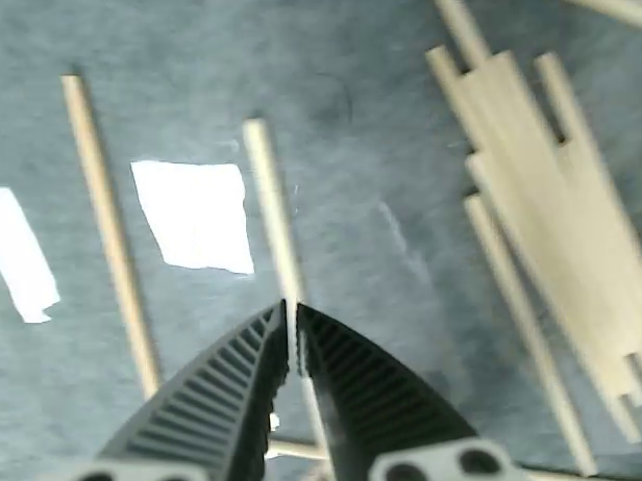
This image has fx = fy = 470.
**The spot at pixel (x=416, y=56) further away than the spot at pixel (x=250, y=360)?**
yes

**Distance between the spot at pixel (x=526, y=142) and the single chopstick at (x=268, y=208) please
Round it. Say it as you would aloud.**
ten centimetres

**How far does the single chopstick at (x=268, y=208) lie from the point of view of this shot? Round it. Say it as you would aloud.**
eighteen centimetres

